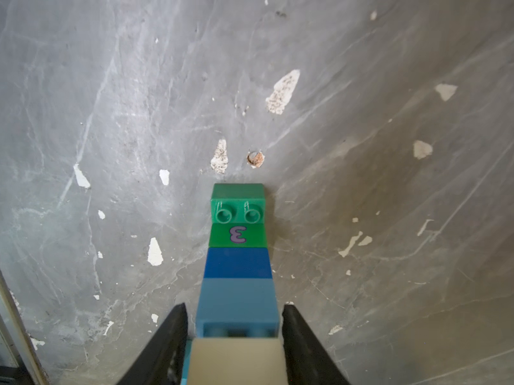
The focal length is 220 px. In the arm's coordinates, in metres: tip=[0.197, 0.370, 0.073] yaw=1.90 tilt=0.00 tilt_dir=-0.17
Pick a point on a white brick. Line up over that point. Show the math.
White brick: pixel (235, 360)
Where the gripper would land: (231, 225)
Offset right in the picture ≈ 0.001 m
Offset up in the picture ≈ 0.015 m (measured in the arm's xy plane; from this camera angle, the point appears below the landing spot)
Picture right, in the arm's axes = (cos(yaw), sin(yaw)) = (cos(1.90), sin(1.90)) = (-0.323, 0.946)
Picture up, in the arm's axes = (-sin(yaw), cos(yaw)) = (-0.946, -0.323)
Move = offset right × picture right + offset up × picture up = 0.001 × (-0.323, 0.946) + 0.015 × (-0.946, -0.323) = (-0.015, -0.004) m
Target = tip + move = (0.197, 0.370) + (-0.015, -0.004) = (0.182, 0.366) m
Length of the move = √((-0.015)² + (-0.004)²) = 0.016 m
Already lined up (within 0.02 m)? 0.016 < 0.02, so yes
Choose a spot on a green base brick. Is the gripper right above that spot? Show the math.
Green base brick: pixel (238, 203)
Where the gripper would land: (231, 225)
Offset right in the picture ≈ 0.004 m
Offset up in the picture ≈ 0.029 m
Picture right, in the arm's axes = (cos(yaw), sin(yaw)) = (cos(1.90), sin(1.90)) = (-0.323, 0.946)
Picture up, in the arm's axes = (-sin(yaw), cos(yaw)) = (-0.946, -0.323)
Move = offset right × picture right + offset up × picture up = 0.004 × (-0.323, 0.946) + 0.029 × (-0.946, -0.323) = (-0.029, -0.006) m
Target = tip + move = (0.197, 0.370) + (-0.029, -0.006) = (0.168, 0.364) m
Length of the move = √((-0.029)² + (-0.006)²) = 0.030 m
Lined up (within 0.02 m)? 0.030 ≥ 0.02, so no
